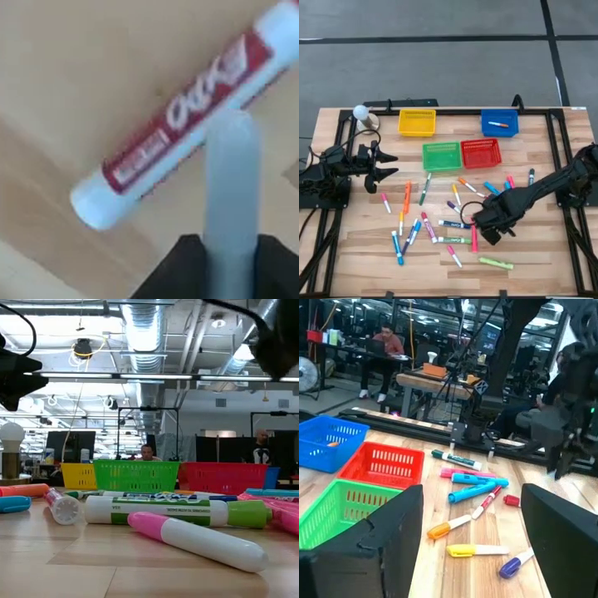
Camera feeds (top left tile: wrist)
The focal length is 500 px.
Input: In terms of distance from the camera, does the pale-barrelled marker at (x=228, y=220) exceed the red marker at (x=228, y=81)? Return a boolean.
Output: False
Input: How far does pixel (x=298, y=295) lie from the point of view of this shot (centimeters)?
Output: 7.3 cm.
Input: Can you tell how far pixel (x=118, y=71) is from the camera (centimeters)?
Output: 16.3 cm.
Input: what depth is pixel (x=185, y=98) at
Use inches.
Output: 5.9 in.
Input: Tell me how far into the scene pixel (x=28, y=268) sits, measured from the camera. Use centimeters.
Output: 19.6 cm.
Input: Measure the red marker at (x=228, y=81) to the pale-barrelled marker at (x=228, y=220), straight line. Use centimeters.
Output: 6.1 cm.
